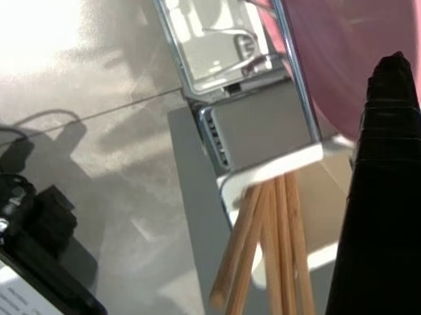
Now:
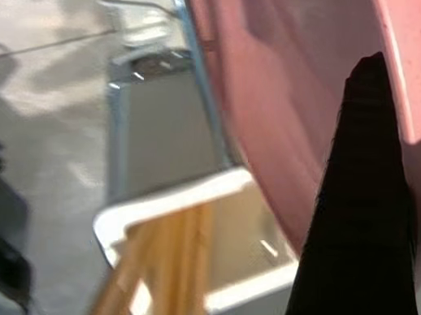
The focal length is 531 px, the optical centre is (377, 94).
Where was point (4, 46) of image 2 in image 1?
[75, 114]
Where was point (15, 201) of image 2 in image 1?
[87, 256]
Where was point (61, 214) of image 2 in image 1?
[126, 269]
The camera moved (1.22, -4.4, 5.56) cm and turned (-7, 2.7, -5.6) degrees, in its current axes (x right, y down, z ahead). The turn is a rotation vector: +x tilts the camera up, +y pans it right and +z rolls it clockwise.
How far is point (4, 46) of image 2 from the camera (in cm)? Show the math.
In image 1: (75, 114)
Lens distortion: small
With the camera's turn undone = (75, 114) rotated by (7, -2.7, 5.6) degrees = (42, 17)
Disparity in x = 42 - 4 = 38 px
Pixels from centre = 42 - 377 = -335 px
Depth = (focal length · move right - pixels from centre · move ahead) / disparity = (531 · 1.22 - (-335) · 5.56) / 38 = (647.82 - (-1862.6)) / 38 = 2510.42 / 38 = 66.1 cm
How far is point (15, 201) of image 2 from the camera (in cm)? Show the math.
In image 1: (87, 256)
Lens distortion: too large to triangulate
Depth ≈ 73.2 cm
